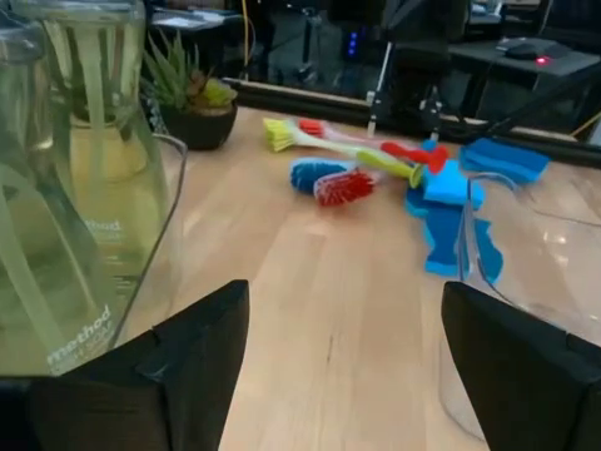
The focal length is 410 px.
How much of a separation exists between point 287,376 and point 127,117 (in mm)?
194

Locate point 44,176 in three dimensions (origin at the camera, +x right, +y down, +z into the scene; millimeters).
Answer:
(-105, -20, 168)

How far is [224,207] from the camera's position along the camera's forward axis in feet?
1.464

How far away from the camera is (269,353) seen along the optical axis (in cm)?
28.5

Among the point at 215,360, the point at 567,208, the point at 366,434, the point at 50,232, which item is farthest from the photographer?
the point at 567,208

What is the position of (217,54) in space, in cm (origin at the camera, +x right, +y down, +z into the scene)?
(-48.7, -100.2, 239.8)

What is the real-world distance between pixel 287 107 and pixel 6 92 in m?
0.654

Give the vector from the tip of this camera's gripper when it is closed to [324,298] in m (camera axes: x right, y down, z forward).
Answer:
(0.008, 0.041, 0.229)

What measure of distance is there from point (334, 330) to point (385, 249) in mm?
127

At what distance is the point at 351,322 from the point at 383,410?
0.250ft

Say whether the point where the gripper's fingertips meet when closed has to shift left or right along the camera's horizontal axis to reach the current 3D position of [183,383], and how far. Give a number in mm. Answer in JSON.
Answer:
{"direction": "left", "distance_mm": 32}

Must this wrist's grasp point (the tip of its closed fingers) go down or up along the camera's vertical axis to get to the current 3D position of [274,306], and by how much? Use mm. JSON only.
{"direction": "down", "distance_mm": 44}

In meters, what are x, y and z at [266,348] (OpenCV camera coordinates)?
(-0.024, 0.088, 0.288)

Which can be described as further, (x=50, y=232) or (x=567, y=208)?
(x=567, y=208)

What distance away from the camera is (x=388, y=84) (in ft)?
2.296

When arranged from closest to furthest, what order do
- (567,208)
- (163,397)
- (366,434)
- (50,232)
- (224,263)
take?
(163,397)
(50,232)
(366,434)
(224,263)
(567,208)

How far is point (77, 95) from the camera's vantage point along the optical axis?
9.08 inches

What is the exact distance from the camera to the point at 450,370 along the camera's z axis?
0.940 ft

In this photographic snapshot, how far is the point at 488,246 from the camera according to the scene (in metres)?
0.421

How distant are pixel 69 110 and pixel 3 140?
0.102m

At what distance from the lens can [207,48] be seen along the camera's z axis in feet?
7.422

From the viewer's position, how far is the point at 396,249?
1.341 ft

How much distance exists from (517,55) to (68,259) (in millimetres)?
1586

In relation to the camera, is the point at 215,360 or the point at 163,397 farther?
the point at 215,360

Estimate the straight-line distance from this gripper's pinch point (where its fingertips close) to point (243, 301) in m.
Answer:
0.029

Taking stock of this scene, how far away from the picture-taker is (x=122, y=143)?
0.253 metres

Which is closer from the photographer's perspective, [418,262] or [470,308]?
[470,308]
